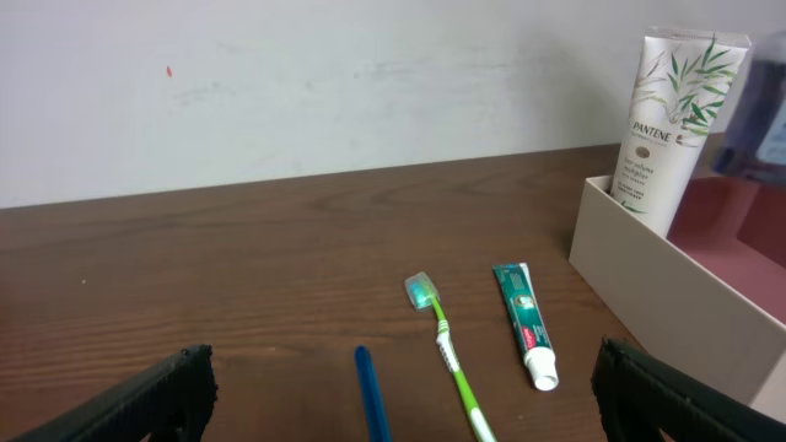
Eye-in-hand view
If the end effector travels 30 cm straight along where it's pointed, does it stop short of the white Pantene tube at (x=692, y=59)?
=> No.
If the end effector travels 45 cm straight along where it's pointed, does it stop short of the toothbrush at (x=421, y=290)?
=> No.
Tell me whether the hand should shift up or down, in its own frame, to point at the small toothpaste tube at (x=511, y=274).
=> In the end effector's frame, the vertical direction toward the small toothpaste tube at (x=511, y=274) is down.
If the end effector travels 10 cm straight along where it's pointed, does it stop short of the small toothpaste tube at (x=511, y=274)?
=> Yes.
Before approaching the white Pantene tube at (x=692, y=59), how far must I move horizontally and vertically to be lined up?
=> Move the gripper 19.4 cm right and 5.4 cm up.
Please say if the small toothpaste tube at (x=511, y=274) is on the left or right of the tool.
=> Right, that's it.
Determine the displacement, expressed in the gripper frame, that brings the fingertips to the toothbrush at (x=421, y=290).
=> Measured from the fingertips in gripper coordinates, the toothbrush at (x=421, y=290) lies 2.3 cm right, 14.3 cm down and 22.8 cm forward.
